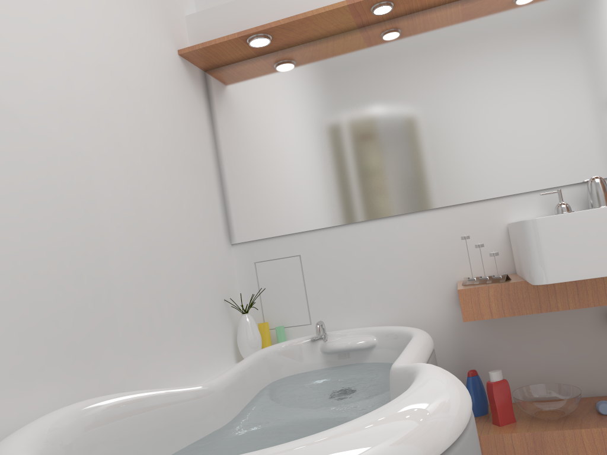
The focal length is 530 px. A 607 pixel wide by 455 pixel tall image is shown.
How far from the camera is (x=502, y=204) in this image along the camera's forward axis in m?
2.26

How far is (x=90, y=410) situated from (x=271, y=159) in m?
1.52

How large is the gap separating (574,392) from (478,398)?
1.18ft

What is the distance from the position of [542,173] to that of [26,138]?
1.92 m

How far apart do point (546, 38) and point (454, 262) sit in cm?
102

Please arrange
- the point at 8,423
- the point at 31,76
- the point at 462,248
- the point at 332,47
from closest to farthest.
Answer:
the point at 8,423 → the point at 31,76 → the point at 462,248 → the point at 332,47

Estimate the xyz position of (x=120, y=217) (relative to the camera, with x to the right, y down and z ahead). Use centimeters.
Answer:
(-62, -3, 177)

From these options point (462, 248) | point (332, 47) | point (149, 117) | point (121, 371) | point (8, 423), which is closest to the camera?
point (8, 423)

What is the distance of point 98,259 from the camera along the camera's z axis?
5.36 feet

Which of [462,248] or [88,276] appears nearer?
[88,276]

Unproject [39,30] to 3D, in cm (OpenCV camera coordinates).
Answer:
(-78, -58, 156)

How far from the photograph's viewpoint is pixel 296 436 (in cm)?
143

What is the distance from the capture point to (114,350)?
163 cm

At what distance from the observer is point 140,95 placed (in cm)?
203

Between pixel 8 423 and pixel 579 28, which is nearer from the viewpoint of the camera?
pixel 8 423

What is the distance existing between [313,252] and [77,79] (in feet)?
4.15

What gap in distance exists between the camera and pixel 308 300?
250 cm

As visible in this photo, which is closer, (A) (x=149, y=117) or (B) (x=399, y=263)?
(A) (x=149, y=117)

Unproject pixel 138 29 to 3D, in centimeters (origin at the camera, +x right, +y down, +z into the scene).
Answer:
(-66, -79, 210)

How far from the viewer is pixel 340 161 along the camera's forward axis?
245 cm

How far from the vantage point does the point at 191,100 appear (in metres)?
2.45

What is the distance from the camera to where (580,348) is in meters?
2.17

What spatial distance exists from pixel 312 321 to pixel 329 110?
3.28ft
